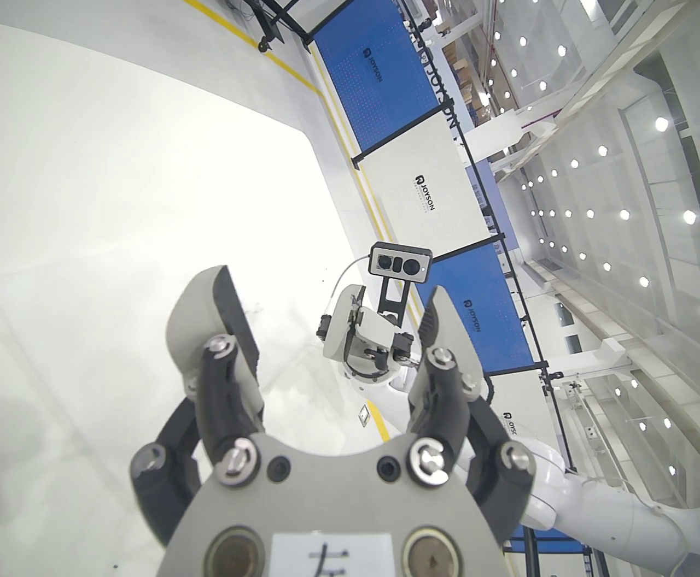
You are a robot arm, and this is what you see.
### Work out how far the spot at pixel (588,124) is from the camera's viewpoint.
171.4 in

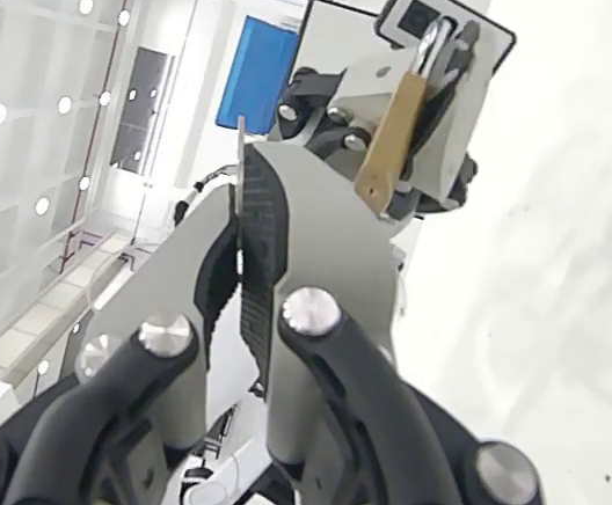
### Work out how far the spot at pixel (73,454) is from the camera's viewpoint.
3.2 in

